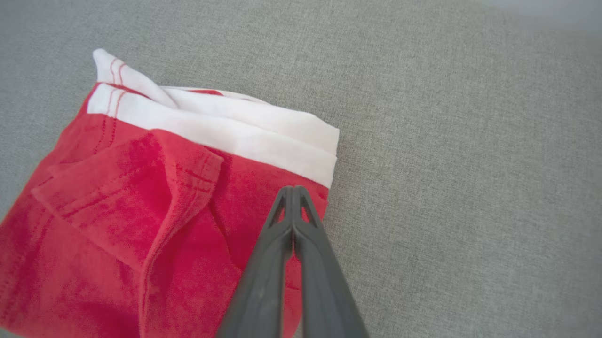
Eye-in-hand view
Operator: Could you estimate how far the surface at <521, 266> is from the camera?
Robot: 0.137 m or so.
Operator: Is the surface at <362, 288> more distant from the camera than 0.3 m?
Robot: no
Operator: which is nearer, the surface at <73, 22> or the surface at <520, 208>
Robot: The surface at <520, 208> is in front.
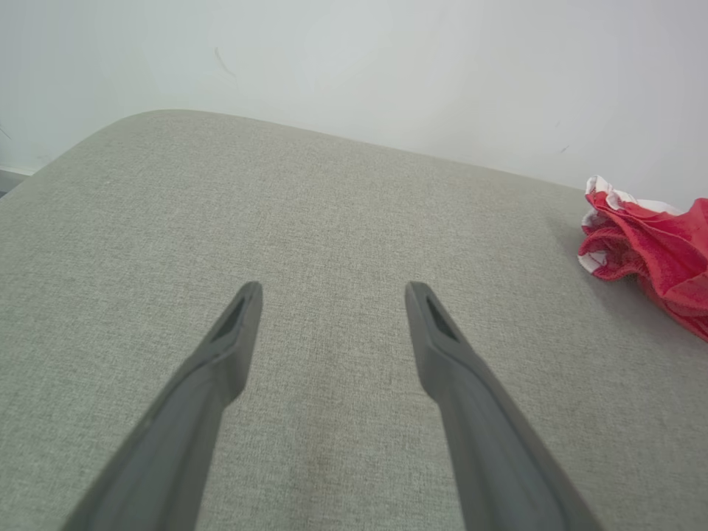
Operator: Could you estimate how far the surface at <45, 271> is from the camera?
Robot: 0.213 m or so.
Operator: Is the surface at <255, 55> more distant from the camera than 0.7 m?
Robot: no
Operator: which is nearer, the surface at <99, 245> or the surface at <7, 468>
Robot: The surface at <7, 468> is in front.
